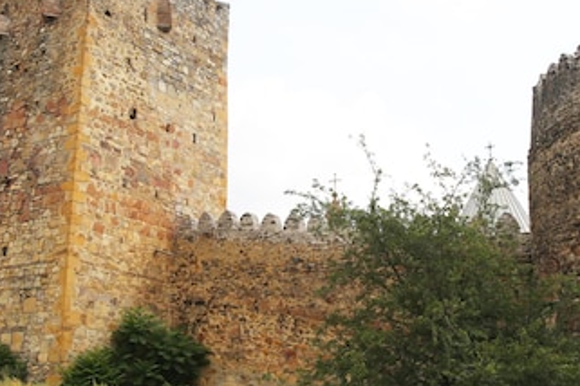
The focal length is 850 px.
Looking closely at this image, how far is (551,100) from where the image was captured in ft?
44.1

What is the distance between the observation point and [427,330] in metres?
10.9

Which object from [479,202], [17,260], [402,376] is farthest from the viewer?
[17,260]

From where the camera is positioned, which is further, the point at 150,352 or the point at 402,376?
the point at 150,352

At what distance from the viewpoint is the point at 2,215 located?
16.3m

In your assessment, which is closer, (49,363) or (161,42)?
(49,363)

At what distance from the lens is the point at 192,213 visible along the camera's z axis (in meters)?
17.7

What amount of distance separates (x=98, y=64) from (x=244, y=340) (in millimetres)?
5893

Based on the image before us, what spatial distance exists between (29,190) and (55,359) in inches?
130

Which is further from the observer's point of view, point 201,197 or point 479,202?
point 201,197

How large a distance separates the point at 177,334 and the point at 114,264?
1.76 meters

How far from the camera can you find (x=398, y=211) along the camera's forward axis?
1197cm

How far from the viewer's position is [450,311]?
1065cm

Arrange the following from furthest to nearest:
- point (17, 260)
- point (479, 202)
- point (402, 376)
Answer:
point (17, 260) > point (479, 202) > point (402, 376)

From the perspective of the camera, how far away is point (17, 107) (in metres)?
16.8

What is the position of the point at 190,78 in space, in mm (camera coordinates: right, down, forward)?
(-2118, -2453, 18425)

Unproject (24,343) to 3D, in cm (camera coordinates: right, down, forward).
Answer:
(-466, 266, 1515)

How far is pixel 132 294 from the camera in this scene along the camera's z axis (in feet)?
53.1

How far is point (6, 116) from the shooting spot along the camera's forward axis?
16964 millimetres

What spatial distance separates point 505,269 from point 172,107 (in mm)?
8732

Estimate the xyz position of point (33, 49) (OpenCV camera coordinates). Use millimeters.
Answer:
(-5010, -2806, 17033)

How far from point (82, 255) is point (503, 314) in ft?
25.3

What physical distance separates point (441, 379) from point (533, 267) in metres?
3.26
